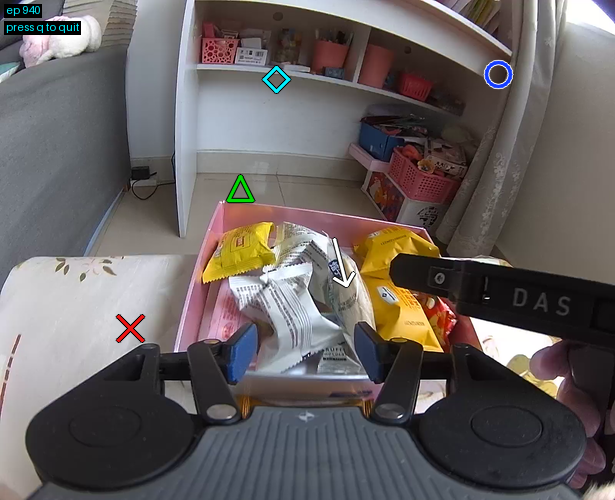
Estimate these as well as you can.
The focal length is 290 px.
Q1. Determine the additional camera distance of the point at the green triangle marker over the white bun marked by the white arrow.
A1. 784 millimetres.

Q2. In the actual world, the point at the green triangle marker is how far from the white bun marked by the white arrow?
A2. 878 millimetres.

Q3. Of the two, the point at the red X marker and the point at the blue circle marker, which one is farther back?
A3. The point at the blue circle marker.

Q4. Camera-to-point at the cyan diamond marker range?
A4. 861 millimetres.

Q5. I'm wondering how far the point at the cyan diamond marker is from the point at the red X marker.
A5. 956 millimetres.

